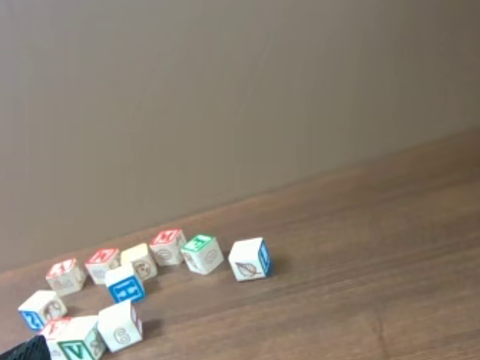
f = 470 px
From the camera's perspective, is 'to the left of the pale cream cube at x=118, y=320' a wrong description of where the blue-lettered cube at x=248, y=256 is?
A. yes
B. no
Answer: A
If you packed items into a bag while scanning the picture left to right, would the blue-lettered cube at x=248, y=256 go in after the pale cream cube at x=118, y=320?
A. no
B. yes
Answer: B
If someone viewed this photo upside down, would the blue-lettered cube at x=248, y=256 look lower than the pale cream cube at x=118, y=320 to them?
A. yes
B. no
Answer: A
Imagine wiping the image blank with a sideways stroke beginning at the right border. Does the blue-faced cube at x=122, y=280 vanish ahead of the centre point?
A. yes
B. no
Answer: B
